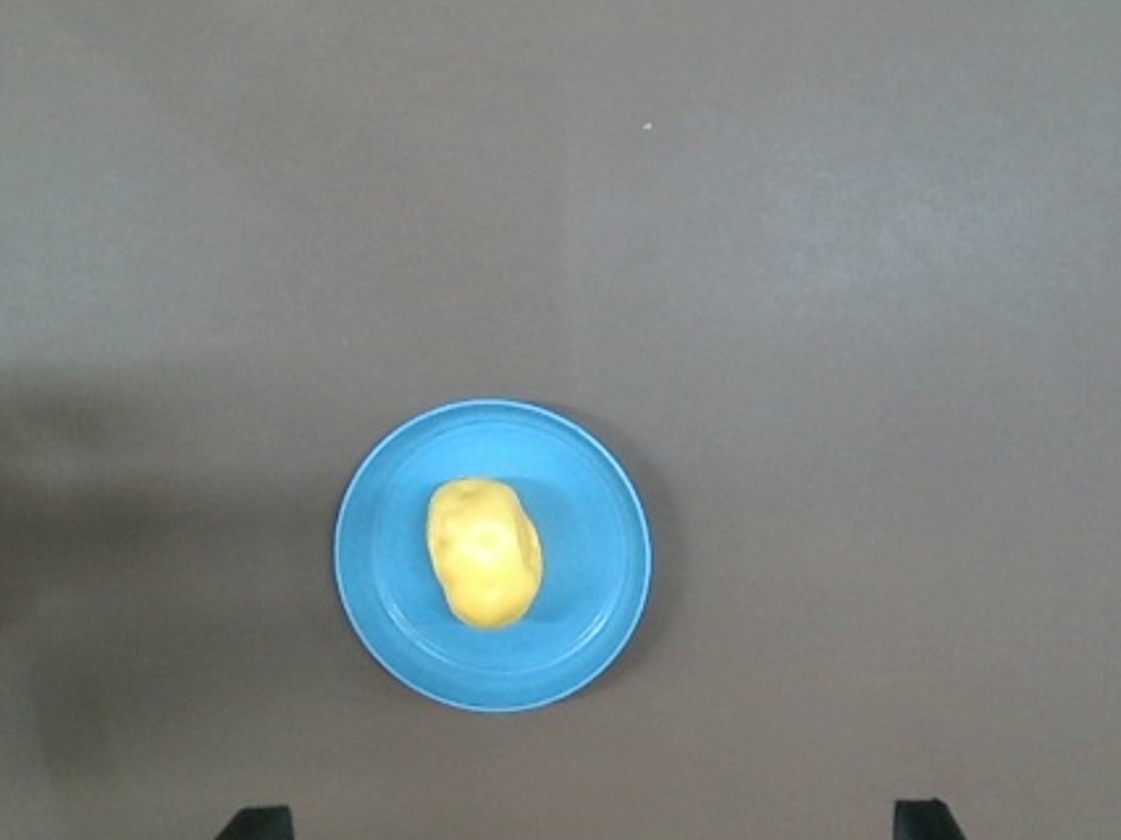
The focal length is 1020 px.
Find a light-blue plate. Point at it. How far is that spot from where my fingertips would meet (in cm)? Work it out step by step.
Where the fingertips would meet: pixel (596, 820), depth ≈ 16.4 cm
Light-blue plate: pixel (578, 497), depth ≈ 63.9 cm
Ahead = object depth - fingertip depth = 63.9 - 16.4 = 47.5 cm
Right of the fingertips ≈ -4.2 cm
Down from the fingertips ≈ -3.0 cm
Straight-line distance = sqrt(ahead^2 + right^2 + down^2) = sqrt(47.5^2 + (-4.2)^2 + (-3.0)^2) = 47.8 cm
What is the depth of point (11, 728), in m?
0.677
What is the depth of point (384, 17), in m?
0.617
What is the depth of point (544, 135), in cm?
62.1
